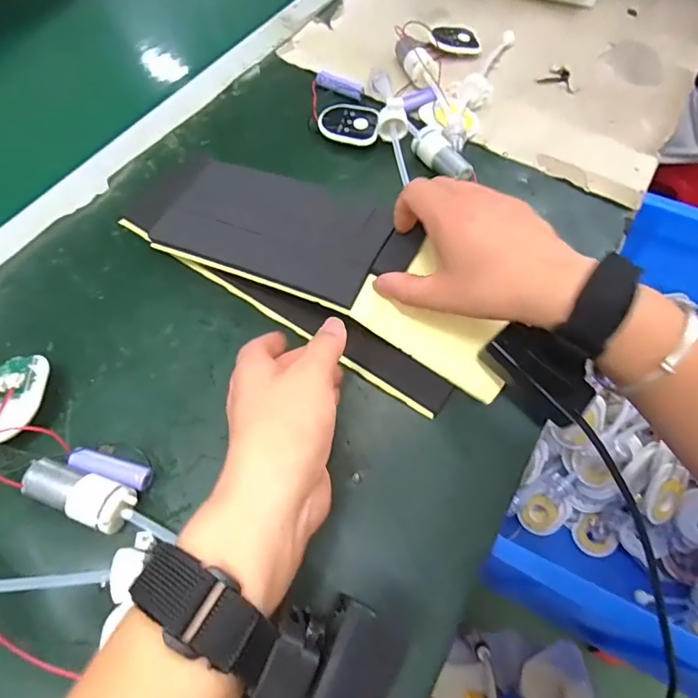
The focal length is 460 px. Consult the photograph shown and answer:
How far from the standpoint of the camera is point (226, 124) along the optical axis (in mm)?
446

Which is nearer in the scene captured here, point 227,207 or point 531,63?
point 227,207

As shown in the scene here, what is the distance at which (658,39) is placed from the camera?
54.2cm

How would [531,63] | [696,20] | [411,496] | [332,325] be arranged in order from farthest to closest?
[696,20]
[531,63]
[411,496]
[332,325]

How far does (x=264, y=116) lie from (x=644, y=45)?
1.472ft

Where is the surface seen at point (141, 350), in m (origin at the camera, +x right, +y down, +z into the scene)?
(-0.151, 0.001, 0.339)

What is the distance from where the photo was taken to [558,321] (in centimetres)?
24.8

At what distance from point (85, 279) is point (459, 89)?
39.4 centimetres

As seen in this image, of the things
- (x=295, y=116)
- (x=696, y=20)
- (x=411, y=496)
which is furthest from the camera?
(x=696, y=20)

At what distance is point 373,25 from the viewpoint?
0.537 m

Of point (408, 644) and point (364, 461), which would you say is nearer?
point (408, 644)

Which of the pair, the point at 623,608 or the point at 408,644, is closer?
the point at 408,644

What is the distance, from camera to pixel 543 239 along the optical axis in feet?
0.866

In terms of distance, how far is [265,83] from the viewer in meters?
0.473

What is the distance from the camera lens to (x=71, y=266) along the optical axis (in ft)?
1.186

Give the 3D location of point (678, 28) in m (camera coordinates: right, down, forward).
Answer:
(0.392, -0.382, 0.552)

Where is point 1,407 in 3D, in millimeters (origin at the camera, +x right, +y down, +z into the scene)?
(-216, 36, 289)

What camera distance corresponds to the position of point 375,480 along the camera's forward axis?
30.5cm

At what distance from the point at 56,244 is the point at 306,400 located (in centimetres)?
28.5

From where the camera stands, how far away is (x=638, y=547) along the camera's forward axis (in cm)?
48.7

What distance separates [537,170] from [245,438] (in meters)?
0.390

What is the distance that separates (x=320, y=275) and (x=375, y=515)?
162mm

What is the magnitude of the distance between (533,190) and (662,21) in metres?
0.344
